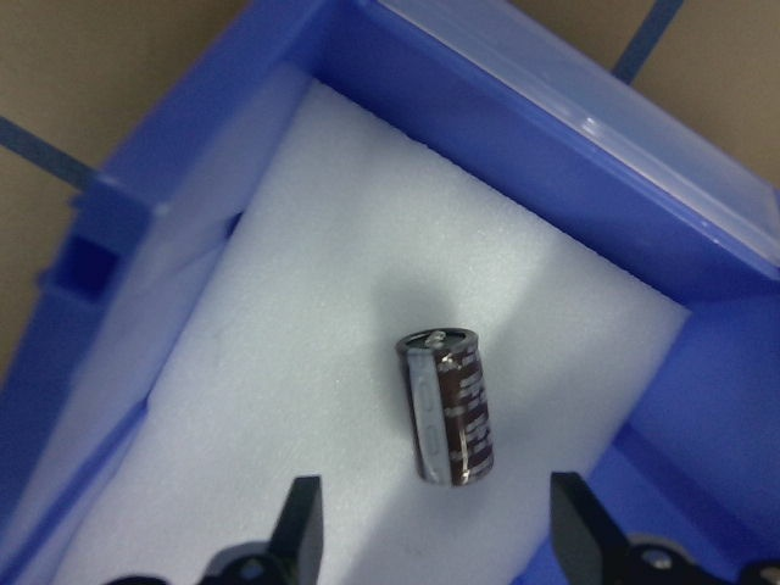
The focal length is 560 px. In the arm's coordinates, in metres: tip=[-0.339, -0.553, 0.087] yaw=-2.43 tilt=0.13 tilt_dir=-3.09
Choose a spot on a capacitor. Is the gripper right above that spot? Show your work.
Capacitor: pixel (440, 358)
Going straight down, the gripper lands at: (407, 413)
Gap right in the picture ~ 0.012 m
Gap up in the picture ~ 0.026 m
Picture right, in the arm's axes = (cos(yaw), sin(yaw)) = (cos(-2.43), sin(-2.43)) = (-0.757, -0.653)
Picture up, in the arm's axes = (-sin(yaw), cos(yaw)) = (0.653, -0.757)
Move = gap right * picture right + gap up * picture up = 0.012 * (-0.757, -0.653) + 0.026 * (0.653, -0.757) = (0.008, -0.028) m
Goal = tip + move = (-0.339, -0.553) + (0.008, -0.028) = (-0.331, -0.581) m
Distance to move = sqrt(0.008**2 + (-0.028)**2) = 0.029 m
Lined up (within 0.02 m)? 0.029 >= 0.02, so no
